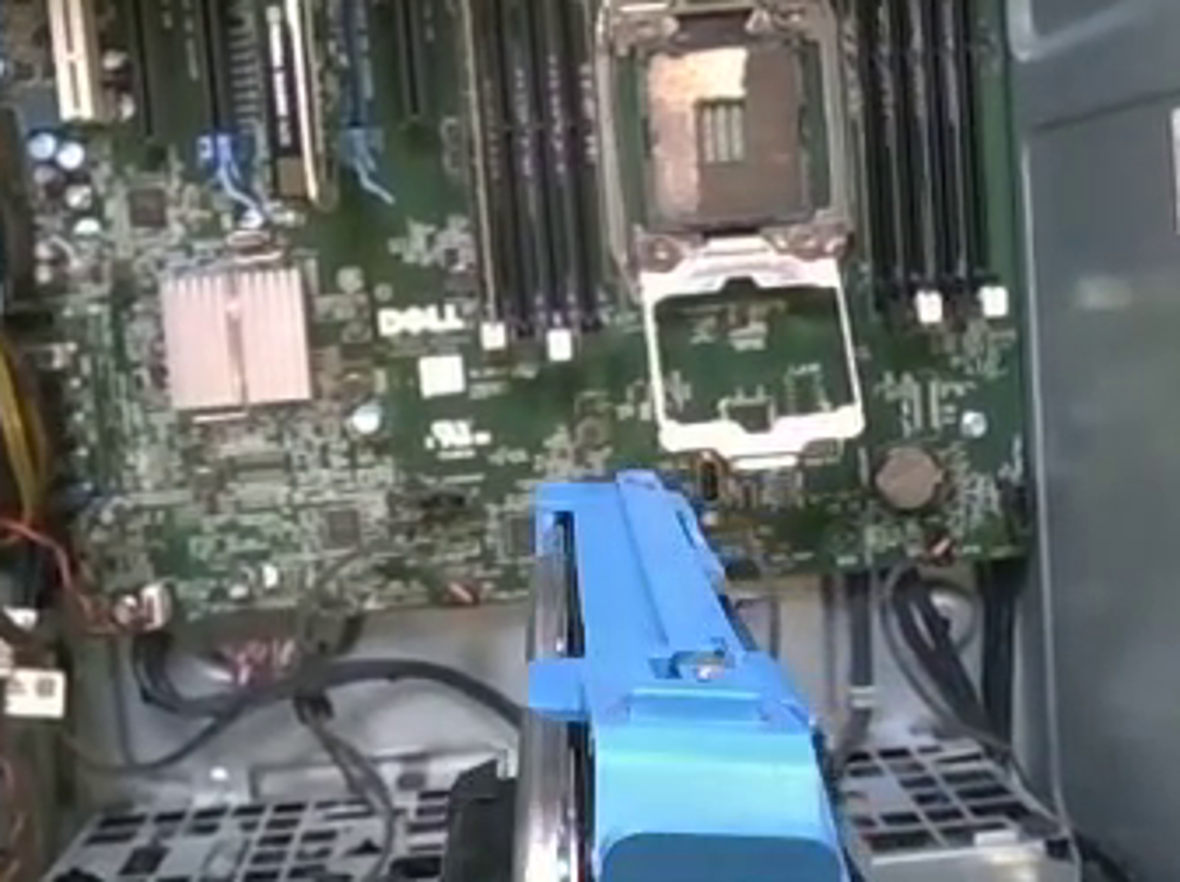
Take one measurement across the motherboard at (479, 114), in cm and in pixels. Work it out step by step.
Physical size ≈ 31.9 cm
Endpoints: (2, 157), (1000, 69)
Apparent size = √((1000 − 2)² + (157 − 69)²) = 1002 px
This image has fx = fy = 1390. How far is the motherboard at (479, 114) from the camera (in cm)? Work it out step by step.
Distance from the camera = focal length × physical size ÷ apparent size = 1390 × 31.9 ÷ 1002 = 44.3 cm
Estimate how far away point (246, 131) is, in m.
0.441
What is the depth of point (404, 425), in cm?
45.3
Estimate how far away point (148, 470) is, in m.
0.454
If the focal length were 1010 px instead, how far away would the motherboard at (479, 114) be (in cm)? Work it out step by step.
Distance from the camera = focal length × physical size ÷ apparent size = 1010 × 31.9 ÷ 1002 = 32.2 cm
